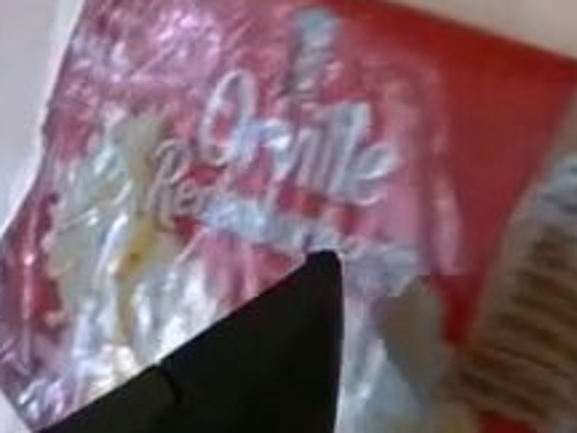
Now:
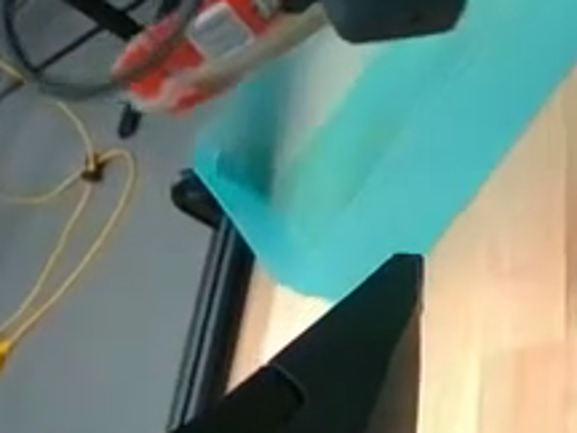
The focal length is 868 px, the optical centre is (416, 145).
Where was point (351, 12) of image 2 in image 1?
out of view
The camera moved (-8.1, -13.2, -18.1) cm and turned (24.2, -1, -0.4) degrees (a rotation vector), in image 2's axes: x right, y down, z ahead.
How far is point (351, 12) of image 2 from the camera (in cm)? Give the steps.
Match in image 1: out of view, so can't triangulate
Estimated depth: about 36.3 cm
